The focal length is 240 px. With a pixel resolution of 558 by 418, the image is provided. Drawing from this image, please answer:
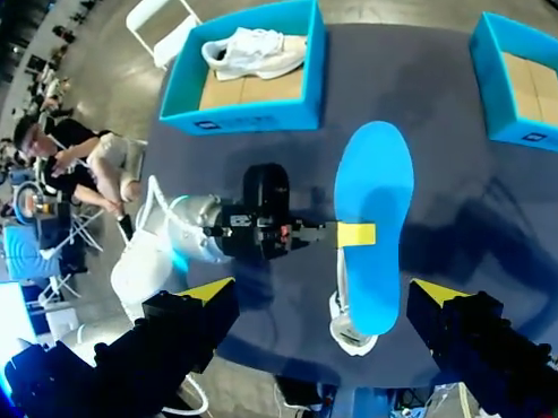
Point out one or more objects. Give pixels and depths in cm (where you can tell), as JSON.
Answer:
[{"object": "insole", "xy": [375, 207], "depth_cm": 23.5}, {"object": "shoe", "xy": [352, 331]}]

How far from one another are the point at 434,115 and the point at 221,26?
0.595 meters

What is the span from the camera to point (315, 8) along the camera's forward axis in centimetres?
38.3

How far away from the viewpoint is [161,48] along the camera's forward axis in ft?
4.358

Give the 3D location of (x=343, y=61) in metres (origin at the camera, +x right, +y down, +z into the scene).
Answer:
(0.146, -0.367, 0.494)

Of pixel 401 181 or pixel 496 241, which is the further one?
pixel 496 241

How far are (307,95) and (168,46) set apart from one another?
1589 millimetres

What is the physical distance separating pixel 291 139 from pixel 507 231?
56.2cm

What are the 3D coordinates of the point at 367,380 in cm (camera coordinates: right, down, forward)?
(19.7, 44.2, 46.0)

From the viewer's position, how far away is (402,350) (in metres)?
0.435

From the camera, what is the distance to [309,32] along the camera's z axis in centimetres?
38.2

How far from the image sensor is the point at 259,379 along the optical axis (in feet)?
4.612

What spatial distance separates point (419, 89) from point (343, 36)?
0.251 m

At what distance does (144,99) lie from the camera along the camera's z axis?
190.2cm

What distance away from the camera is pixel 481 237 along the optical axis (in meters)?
0.380

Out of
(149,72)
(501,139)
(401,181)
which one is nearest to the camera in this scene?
(401,181)

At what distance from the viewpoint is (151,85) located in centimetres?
188.1

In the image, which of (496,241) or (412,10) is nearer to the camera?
(496,241)
